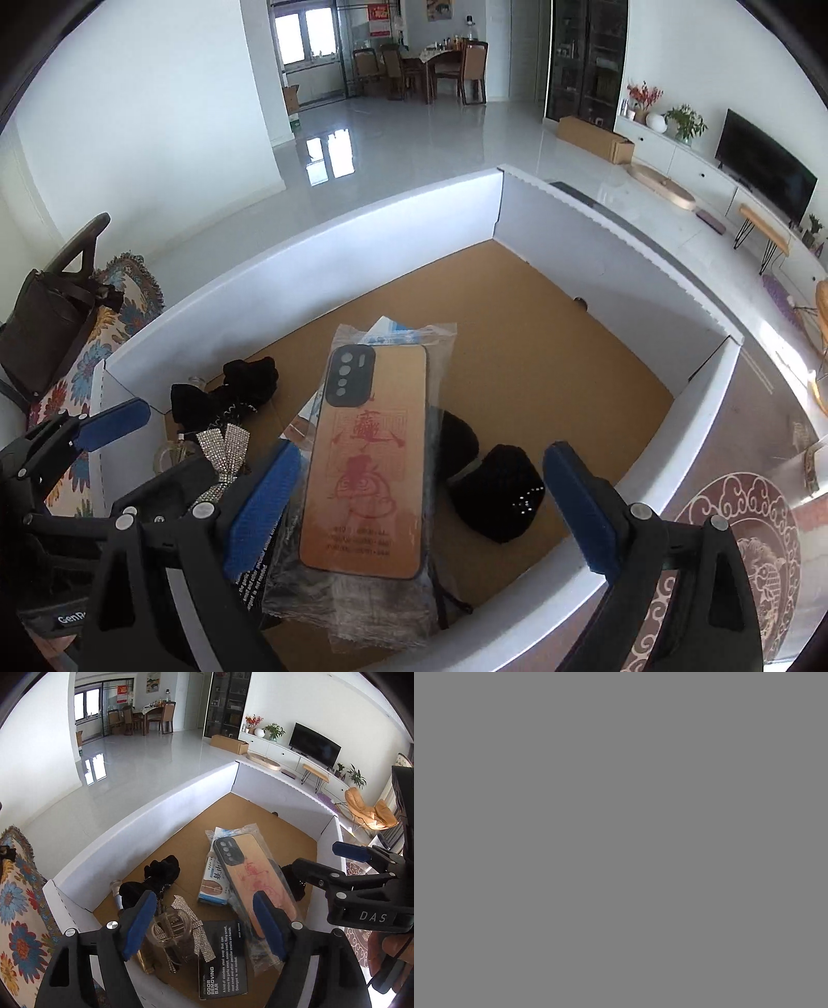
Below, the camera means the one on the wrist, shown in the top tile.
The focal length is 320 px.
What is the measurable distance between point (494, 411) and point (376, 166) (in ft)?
6.820

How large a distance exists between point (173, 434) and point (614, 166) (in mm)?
2871

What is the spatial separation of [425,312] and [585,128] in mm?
2728

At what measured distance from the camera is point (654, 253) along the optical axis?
222 mm

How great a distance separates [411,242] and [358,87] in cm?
531.4

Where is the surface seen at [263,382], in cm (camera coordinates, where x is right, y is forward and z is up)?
(-13.7, 25.9, -2.4)

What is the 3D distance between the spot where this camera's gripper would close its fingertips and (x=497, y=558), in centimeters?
12.5

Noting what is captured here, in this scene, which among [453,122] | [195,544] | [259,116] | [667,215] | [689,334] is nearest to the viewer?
[195,544]

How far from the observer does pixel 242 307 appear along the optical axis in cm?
27.8

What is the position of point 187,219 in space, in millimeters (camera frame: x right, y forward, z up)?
(-1351, 1386, 801)

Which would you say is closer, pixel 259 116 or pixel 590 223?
pixel 590 223

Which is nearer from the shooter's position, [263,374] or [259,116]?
[263,374]

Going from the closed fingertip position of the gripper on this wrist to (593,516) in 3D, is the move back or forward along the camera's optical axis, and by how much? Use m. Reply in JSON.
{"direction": "back", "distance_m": 0.063}

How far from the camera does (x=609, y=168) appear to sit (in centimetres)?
179.9

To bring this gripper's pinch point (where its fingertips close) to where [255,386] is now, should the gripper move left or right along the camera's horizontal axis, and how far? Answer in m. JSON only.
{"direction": "left", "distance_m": 0.145}

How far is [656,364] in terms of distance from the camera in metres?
0.249

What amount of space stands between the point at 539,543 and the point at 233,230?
1915 mm

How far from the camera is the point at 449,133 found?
2.190 metres

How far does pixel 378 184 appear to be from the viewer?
65.38 inches

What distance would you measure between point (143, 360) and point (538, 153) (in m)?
2.551

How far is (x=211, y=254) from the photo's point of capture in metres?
1.360

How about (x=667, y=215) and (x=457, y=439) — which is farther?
(x=667, y=215)

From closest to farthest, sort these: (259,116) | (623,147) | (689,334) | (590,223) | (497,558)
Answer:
(497,558) → (689,334) → (590,223) → (259,116) → (623,147)

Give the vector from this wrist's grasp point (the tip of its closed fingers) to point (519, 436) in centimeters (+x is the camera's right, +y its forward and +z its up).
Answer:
(7.6, 10.0, -2.5)

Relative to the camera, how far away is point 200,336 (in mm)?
267

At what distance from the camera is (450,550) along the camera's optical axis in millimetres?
186

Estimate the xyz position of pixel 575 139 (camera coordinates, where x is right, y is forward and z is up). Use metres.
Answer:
(1.333, 1.986, 1.822)
